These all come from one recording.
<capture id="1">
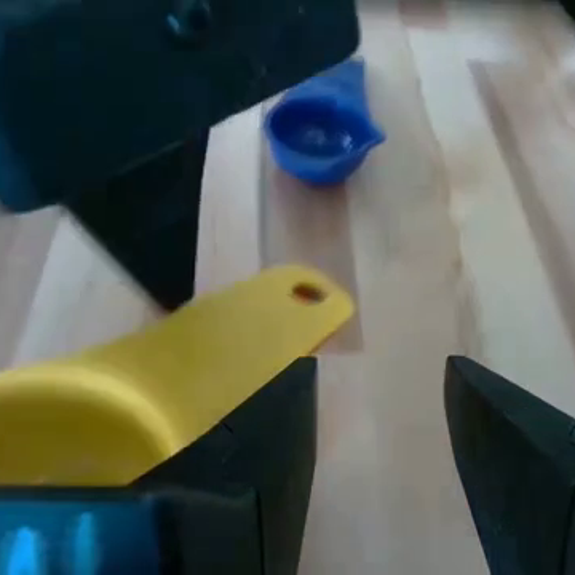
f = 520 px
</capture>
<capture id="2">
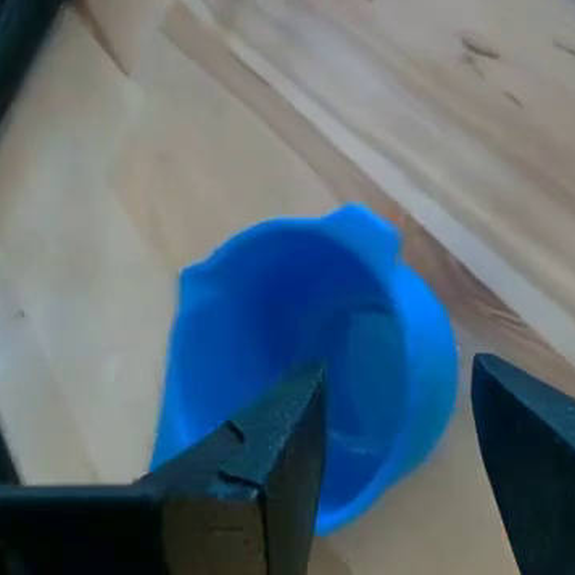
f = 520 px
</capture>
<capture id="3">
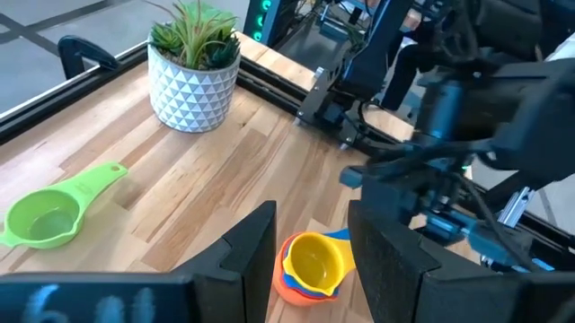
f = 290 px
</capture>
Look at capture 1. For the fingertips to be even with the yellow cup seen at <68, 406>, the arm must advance 9 mm.
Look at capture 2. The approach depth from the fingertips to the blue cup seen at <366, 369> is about 49 mm.
